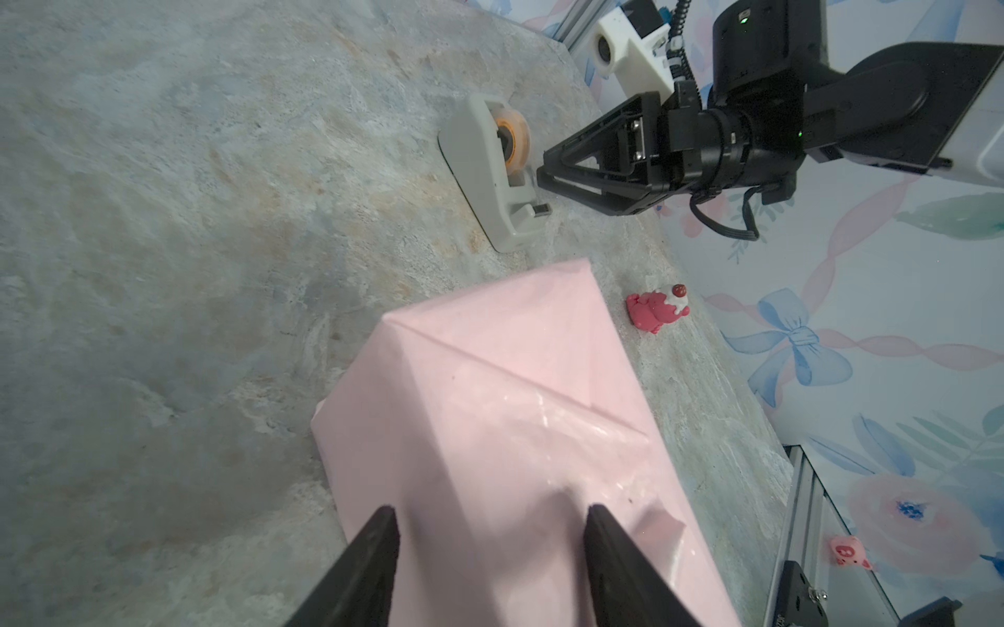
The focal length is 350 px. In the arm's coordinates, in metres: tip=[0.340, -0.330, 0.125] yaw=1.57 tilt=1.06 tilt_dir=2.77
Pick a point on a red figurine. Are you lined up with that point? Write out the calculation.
Red figurine: pixel (653, 310)
Going straight down, the gripper lands at: (495, 517)
Offset right in the picture ≈ 0.260 m
Offset up in the picture ≈ 0.181 m
Picture right, in the arm's axes = (cos(yaw), sin(yaw)) = (cos(1.57), sin(1.57)) = (0.001, 1.000)
Picture up, in the arm's axes = (-sin(yaw), cos(yaw)) = (-1.000, 0.001)
Move = offset right × picture right + offset up × picture up = 0.260 × (0.001, 1.000) + 0.181 × (-1.000, 0.001) = (-0.181, 0.260) m
New position = tip + move = (0.340, -0.330) + (-0.181, 0.260) = (0.159, -0.070) m
Distance to move = √((-0.181)² + 0.260²) = 0.317 m
Lined up (within 0.02 m)? 0.317 ≥ 0.02, so no
